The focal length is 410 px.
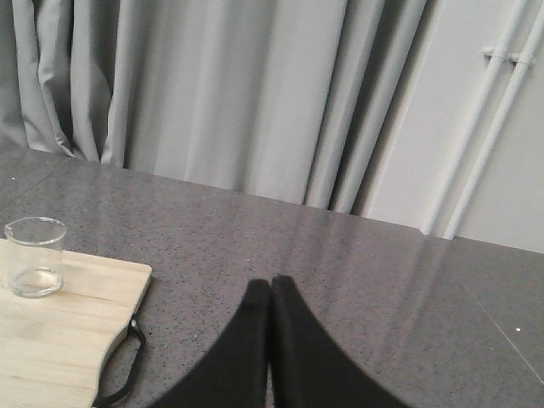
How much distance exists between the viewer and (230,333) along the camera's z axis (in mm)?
85

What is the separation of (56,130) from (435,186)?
0.700 meters

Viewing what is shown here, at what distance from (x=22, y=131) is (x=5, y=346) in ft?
1.774

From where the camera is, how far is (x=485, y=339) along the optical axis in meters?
0.528

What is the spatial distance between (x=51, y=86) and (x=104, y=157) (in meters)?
0.144

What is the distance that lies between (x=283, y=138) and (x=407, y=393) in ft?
1.572

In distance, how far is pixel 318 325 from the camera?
88 mm

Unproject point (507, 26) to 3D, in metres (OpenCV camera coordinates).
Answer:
(0.384, -0.278, 0.694)

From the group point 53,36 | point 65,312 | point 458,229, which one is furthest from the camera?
point 458,229

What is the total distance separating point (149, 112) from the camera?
76.5cm

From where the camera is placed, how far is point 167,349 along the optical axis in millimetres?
391

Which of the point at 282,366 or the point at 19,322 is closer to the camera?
the point at 282,366

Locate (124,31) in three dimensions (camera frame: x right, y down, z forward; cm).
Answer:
(-24.4, -26.5, 68.0)

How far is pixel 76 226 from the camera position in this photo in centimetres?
55.3

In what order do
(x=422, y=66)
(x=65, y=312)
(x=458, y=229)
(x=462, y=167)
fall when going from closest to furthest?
(x=65, y=312), (x=422, y=66), (x=462, y=167), (x=458, y=229)

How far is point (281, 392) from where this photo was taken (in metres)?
0.074

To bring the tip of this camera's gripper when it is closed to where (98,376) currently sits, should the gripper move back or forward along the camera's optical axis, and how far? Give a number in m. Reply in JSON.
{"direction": "forward", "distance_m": 0.208}

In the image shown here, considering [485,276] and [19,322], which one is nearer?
[19,322]

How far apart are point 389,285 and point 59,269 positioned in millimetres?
424

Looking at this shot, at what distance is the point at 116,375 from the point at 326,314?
0.800 feet

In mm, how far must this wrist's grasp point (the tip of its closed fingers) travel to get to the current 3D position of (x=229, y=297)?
384

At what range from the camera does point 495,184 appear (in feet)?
2.633

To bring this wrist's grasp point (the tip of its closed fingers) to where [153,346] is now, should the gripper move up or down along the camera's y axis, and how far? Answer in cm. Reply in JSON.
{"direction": "down", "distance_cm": 10.9}

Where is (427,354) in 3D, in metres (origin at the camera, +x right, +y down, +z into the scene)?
(0.173, 0.181, 0.474)

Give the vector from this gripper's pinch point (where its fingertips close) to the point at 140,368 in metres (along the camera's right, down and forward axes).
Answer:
(-0.117, 0.119, 0.247)

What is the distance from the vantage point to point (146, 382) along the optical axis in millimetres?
353

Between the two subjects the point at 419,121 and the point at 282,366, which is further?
the point at 419,121
